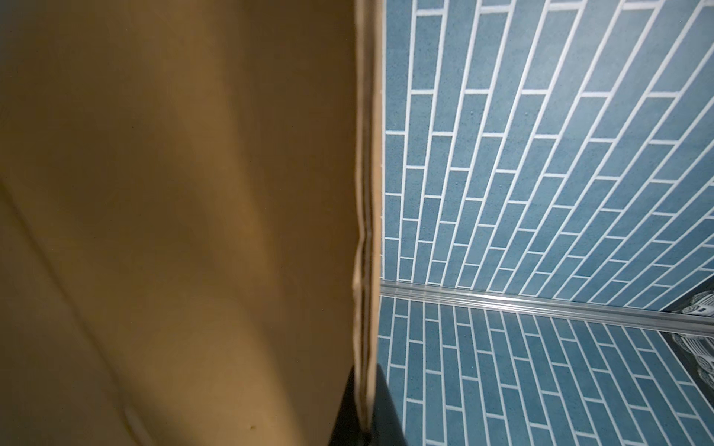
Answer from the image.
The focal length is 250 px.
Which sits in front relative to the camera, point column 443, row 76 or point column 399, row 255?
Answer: point column 443, row 76
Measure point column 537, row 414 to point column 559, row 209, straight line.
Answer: 404 mm
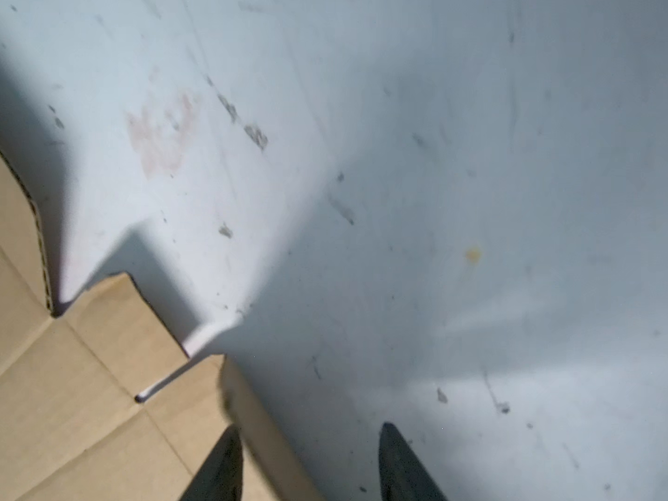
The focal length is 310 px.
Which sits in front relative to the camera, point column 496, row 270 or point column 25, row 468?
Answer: point column 496, row 270
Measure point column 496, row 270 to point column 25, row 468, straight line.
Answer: 219 mm
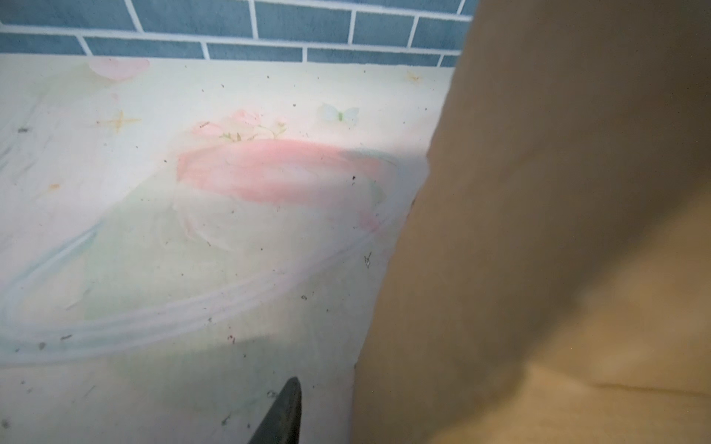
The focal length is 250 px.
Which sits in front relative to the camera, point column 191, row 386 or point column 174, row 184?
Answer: point column 191, row 386
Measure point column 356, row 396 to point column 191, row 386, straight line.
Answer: 79 mm
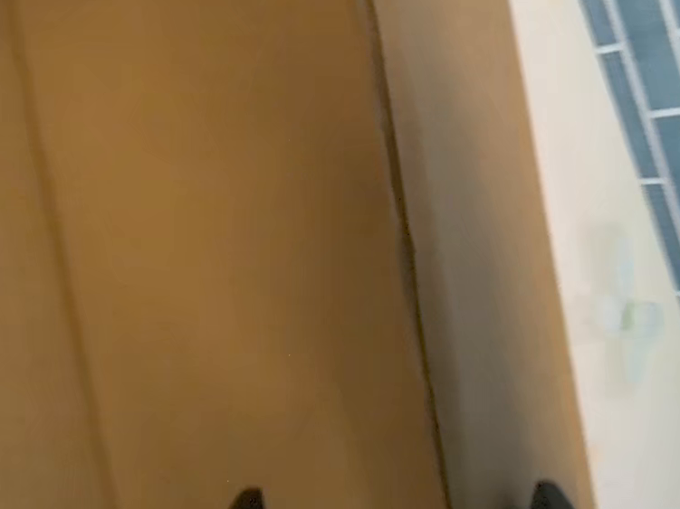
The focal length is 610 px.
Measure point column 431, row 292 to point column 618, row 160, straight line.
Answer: 455 mm
